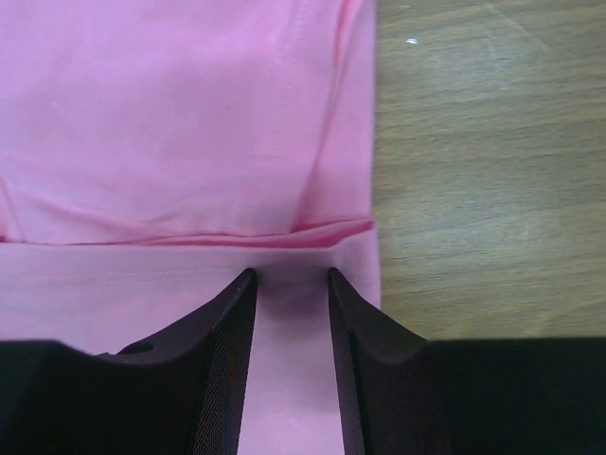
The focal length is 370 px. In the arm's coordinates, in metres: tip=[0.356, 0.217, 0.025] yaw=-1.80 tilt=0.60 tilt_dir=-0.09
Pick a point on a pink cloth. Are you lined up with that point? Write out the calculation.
Pink cloth: at (186, 139)
Spot straight below the gripper: (290, 278)
Gap right in the picture: about -0.038 m
Gap up in the picture: about 0.055 m
Picture right, in the arm's axes = (cos(yaw), sin(yaw)) = (cos(-1.80), sin(-1.80)) = (-0.227, -0.974)
Picture up, in the arm's axes = (-sin(yaw), cos(yaw)) = (0.974, -0.227)
Move = gap right * picture right + gap up * picture up = -0.038 * (-0.227, -0.974) + 0.055 * (0.974, -0.227) = (0.062, 0.025) m
Goal = tip + move = (0.356, 0.217) + (0.062, 0.025) = (0.418, 0.242) m
Length of the move = sqrt(0.062^2 + 0.025^2) = 0.067 m
Lined up (within 0.02 m)? 0.067 >= 0.02, so no
